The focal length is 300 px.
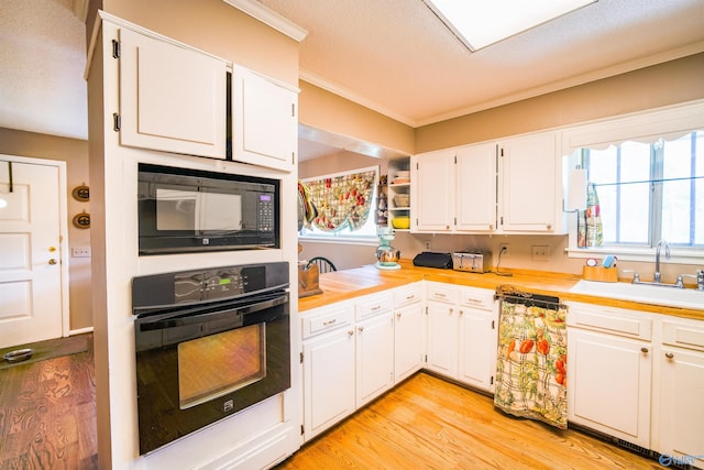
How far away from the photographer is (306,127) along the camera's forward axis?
225cm

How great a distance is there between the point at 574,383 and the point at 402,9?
2.51m

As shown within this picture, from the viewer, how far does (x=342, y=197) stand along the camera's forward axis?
4.59m

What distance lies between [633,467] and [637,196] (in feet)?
6.09

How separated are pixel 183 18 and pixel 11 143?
12.2 feet

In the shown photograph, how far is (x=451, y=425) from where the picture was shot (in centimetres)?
209

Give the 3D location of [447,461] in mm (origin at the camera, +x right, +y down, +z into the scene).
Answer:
(560, 1333, 1769)

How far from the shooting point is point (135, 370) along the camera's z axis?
1183 millimetres

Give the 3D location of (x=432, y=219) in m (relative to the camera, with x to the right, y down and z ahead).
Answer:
(0.82, -0.16, 3.05)

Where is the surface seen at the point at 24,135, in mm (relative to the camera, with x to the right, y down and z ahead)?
(-3768, -1140, 3463)

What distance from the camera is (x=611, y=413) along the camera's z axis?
6.11ft

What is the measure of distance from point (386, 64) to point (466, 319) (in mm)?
2044

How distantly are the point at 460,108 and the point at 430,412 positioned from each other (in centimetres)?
269

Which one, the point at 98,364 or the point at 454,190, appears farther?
the point at 454,190

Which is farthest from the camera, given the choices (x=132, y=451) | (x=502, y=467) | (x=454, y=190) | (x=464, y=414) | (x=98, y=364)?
(x=454, y=190)

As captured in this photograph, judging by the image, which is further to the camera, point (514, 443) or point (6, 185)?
point (6, 185)

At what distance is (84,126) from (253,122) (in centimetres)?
319

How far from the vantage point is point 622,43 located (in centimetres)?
191

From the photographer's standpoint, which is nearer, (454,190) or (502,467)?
(502,467)

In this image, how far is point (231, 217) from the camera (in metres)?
1.47

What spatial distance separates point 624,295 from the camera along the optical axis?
6.61ft

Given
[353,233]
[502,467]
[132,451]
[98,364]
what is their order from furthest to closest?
1. [353,233]
2. [502,467]
3. [98,364]
4. [132,451]

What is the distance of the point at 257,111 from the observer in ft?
5.02
